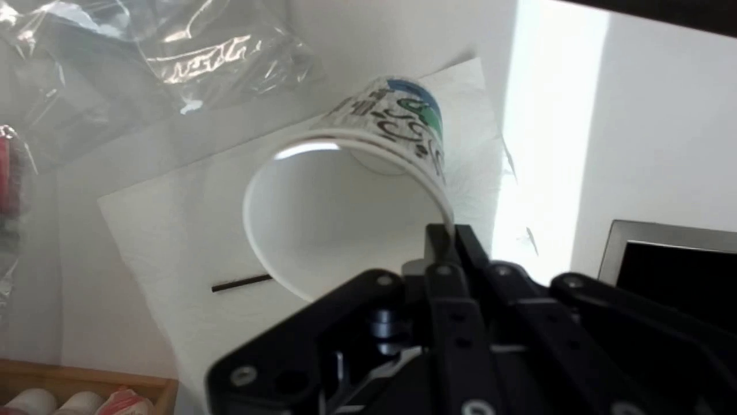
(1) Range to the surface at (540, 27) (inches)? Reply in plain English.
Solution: That's 11.9 in.
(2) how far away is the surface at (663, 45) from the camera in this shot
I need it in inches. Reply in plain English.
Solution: About 12.6 in.
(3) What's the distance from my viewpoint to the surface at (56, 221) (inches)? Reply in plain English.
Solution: Looks like 11.3 in.
